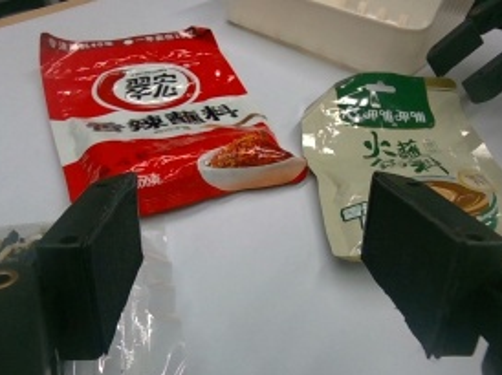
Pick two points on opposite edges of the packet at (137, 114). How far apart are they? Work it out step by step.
Actual size ~ 15.3 cm
Edge pixels: (54, 133), (244, 91)
Apparent size = sqrt((244 - 54)**2 + (133 - 91)**2) = 195 px
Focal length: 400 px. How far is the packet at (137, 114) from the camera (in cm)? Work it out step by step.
Depth = focal length * actual size / apparent size = 400 * 15.3 / 195 = 31.4 cm
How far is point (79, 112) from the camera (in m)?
0.295
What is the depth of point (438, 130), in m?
0.297
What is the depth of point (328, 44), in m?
0.367
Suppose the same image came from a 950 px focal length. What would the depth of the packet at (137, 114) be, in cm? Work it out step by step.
Depth = focal length * actual size / apparent size = 950 * 15.3 / 195 = 74.5 cm
